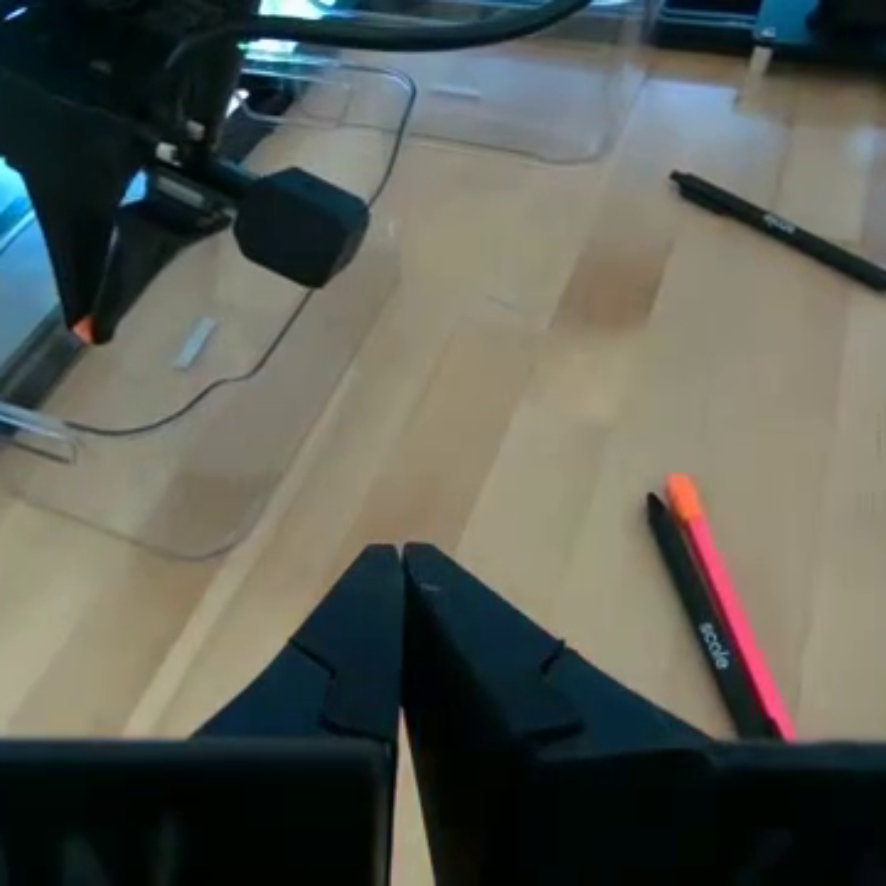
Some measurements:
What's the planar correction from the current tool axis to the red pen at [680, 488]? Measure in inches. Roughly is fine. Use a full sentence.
In the gripper frame, pointing the fingers straight at the red pen at [680, 488] calls for a shift of 6 inches right and 3 inches down.
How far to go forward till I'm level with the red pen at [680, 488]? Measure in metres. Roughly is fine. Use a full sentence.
Counting only the direction the gripper points, the red pen at [680, 488] is ahead of the jaw tips by 0.23 metres.
